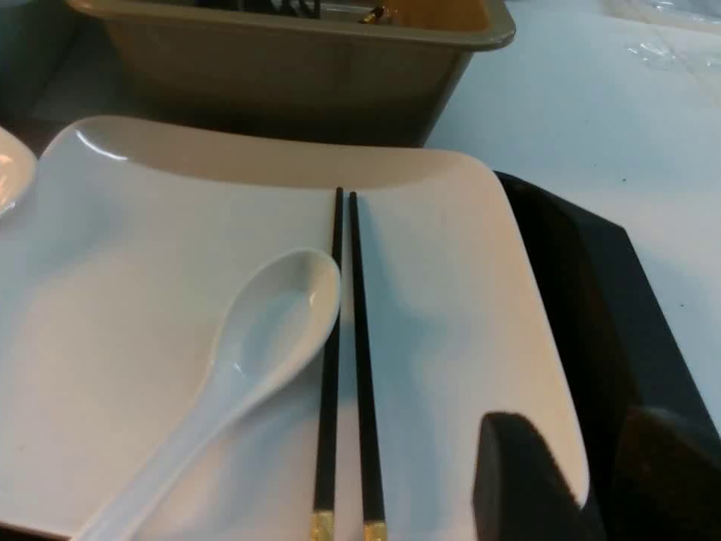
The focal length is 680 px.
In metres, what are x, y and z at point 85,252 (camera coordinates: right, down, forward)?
(-0.127, -0.008, 0.310)

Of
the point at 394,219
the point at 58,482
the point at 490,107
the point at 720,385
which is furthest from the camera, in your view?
the point at 490,107

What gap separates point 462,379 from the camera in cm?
28.4

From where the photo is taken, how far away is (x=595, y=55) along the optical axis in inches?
22.06

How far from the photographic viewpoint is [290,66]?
0.349 metres

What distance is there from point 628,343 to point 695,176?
8.17 inches

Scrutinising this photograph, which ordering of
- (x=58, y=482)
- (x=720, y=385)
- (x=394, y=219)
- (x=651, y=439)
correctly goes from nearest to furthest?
(x=651, y=439), (x=58, y=482), (x=720, y=385), (x=394, y=219)

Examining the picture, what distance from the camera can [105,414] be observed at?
24.9 centimetres

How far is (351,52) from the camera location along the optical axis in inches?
13.42

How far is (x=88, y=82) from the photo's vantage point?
0.431 metres

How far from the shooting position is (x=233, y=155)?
1.211 ft

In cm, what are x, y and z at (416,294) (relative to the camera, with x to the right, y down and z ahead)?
(2.6, 1.1, 31.9)

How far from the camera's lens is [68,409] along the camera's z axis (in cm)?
24.9

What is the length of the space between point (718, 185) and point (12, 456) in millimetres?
416

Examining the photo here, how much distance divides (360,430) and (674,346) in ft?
0.436

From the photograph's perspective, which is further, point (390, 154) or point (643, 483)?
point (390, 154)

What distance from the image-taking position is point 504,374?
0.947ft

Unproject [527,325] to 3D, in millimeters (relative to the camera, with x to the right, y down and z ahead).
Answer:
(74, 25, 306)

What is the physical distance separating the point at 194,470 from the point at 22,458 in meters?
0.059

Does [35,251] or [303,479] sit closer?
[303,479]

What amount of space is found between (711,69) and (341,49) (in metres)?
0.373

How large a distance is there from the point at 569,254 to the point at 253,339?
0.157m

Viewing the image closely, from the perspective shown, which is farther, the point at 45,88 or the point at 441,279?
the point at 45,88
